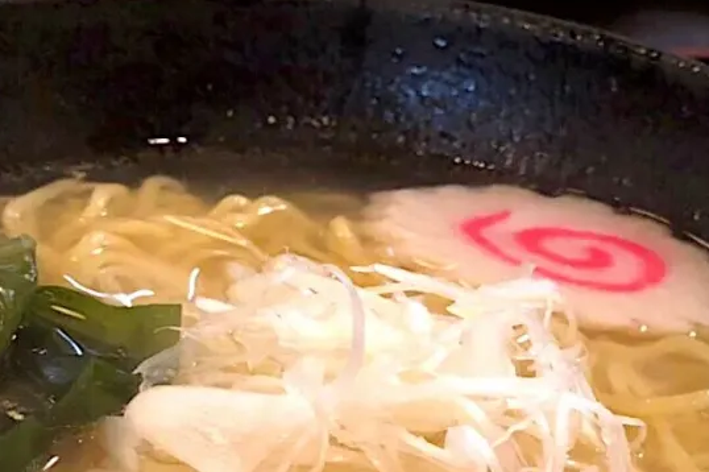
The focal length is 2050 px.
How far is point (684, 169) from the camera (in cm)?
37.0
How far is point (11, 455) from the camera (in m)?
0.288
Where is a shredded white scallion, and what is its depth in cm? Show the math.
Location: (377, 418)
Opposite edges: (116, 422), (638, 434)
Apparent size = √((638 − 116)² + (434 − 422)²) = 522 px
Physical size ≈ 7.9 cm
Depth = focal length × physical size / apparent size = 2050 × 7.9 / 522 = 31.0 cm
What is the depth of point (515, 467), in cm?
30.7
